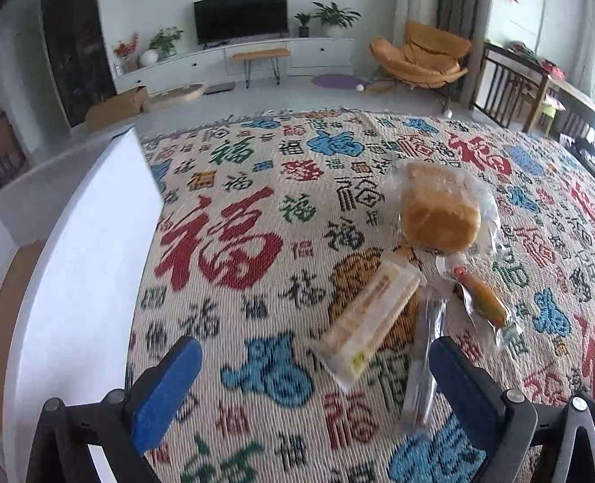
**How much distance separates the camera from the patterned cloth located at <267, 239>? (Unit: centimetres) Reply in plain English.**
Maybe 23.5cm.

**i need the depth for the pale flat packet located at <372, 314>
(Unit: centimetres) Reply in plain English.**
The camera is 16.8cm from the pale flat packet located at <372, 314>.

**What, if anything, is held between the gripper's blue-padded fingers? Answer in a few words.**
Nothing, the gripper is open

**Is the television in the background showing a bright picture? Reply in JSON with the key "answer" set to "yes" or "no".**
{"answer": "no"}

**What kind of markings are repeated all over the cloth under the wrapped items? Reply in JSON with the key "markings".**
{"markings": "Chinese characters in various colours"}

